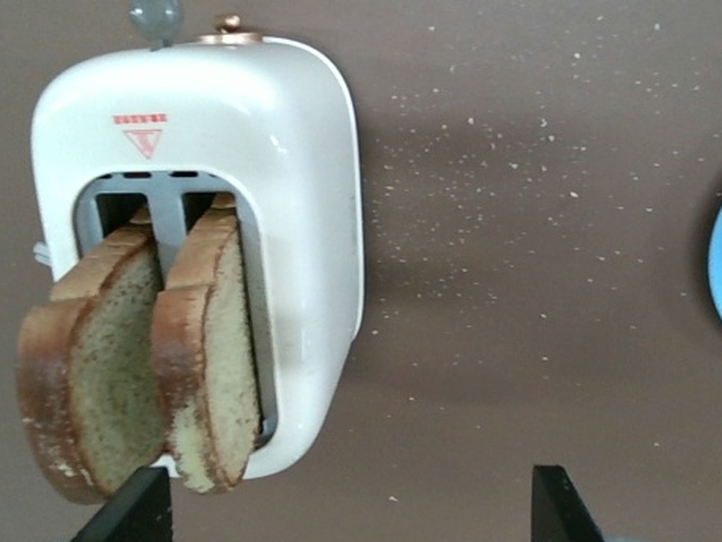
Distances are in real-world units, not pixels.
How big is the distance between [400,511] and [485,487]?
0.077 m

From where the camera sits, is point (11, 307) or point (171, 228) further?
point (11, 307)

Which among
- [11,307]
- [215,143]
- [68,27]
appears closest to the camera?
[215,143]

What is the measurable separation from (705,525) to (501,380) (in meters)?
0.219

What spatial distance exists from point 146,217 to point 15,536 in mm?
454

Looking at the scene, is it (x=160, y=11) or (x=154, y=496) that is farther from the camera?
(x=160, y=11)

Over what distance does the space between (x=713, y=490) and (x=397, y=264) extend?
1.045 ft

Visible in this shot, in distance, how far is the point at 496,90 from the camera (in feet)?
1.287

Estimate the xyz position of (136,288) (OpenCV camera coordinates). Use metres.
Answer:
(-0.100, 0.008, 0.280)

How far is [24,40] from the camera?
0.419 m

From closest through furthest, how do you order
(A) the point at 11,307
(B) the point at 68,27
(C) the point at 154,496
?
(C) the point at 154,496 → (B) the point at 68,27 → (A) the point at 11,307

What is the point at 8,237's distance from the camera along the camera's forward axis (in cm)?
47.8

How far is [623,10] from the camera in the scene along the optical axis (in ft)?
1.195

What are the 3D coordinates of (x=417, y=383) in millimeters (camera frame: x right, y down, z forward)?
(45, 87, 481)

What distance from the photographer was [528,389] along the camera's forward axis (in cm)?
47.1

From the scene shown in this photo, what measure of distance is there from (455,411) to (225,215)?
28.0cm

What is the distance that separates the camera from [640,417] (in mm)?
468

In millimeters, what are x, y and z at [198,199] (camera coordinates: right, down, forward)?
(-77, -34, 294)

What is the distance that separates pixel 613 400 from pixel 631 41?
263mm

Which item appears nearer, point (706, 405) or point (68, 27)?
point (68, 27)

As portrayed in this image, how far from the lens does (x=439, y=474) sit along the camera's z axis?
51.1cm

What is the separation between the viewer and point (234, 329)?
0.277 metres

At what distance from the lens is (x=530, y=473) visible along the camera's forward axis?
19.66 inches
